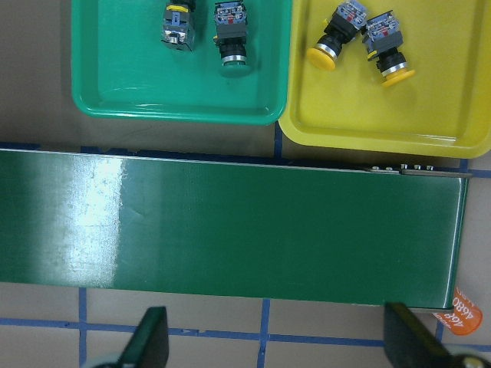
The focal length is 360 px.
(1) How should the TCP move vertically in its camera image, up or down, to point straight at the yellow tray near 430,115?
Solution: Up
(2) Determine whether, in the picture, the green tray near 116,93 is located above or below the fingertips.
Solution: Above
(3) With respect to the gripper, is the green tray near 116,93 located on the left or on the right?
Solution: Left
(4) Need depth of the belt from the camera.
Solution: Approximately 38.9 cm
